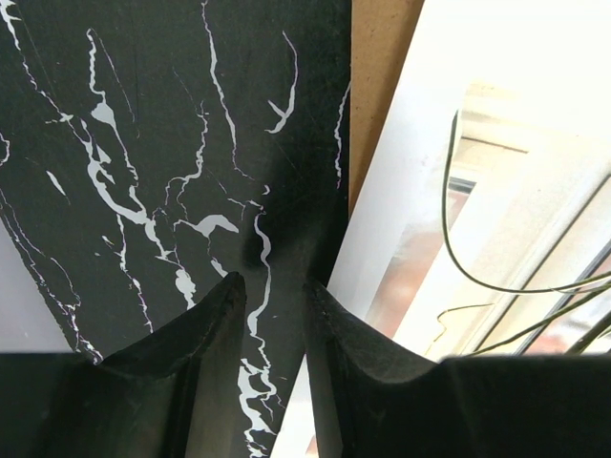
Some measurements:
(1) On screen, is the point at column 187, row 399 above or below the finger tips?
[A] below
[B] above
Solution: A
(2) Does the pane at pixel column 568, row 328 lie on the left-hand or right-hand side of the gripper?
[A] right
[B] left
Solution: A
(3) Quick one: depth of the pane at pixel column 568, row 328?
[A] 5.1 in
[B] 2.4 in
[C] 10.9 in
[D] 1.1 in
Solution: A
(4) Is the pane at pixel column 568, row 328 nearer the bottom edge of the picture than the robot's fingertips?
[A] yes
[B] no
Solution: A
